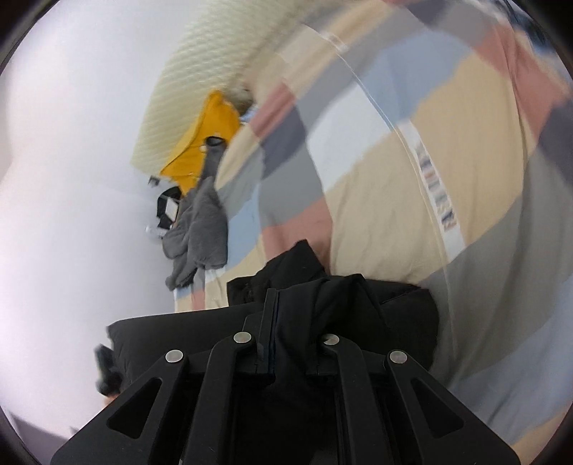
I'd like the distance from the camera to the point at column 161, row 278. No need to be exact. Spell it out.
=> Fifty-nine inches.
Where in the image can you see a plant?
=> No plant visible.
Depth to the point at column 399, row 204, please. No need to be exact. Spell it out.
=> Eleven inches.
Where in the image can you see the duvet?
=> column 387, row 172
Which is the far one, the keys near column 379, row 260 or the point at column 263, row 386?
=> No keys visible.
